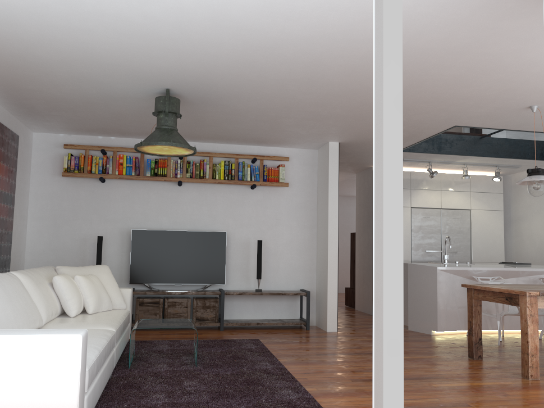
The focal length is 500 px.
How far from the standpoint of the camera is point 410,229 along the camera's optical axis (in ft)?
27.7

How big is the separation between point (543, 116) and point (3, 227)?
19.5 feet

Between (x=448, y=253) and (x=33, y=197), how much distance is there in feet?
21.5

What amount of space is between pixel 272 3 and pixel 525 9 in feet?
5.00

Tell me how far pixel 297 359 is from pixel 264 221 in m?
2.58

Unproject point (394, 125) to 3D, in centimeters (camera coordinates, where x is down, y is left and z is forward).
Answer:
(-32, -51, 206)

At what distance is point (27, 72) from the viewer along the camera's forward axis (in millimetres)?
4274

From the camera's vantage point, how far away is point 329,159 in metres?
6.68

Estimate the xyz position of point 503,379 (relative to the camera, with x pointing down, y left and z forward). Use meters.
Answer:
(1.47, -1.94, 4.17)

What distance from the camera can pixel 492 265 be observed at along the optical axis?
273 inches

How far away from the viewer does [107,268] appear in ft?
17.2

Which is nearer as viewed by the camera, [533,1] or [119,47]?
[533,1]

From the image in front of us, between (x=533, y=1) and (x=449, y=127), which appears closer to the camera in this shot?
(x=533, y=1)

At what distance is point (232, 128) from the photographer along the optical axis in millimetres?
6100

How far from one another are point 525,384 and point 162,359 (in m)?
3.10

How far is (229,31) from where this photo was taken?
339cm

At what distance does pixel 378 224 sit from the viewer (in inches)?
81.1

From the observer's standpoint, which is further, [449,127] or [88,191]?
[88,191]

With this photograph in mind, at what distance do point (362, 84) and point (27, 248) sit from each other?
468cm

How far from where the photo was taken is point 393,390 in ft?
6.41

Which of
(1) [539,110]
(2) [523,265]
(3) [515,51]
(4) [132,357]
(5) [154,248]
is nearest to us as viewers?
(3) [515,51]

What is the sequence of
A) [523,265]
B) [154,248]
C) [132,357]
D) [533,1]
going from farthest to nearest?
[523,265], [154,248], [132,357], [533,1]

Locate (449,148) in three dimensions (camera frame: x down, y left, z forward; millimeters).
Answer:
(-825, -2629, 7356)
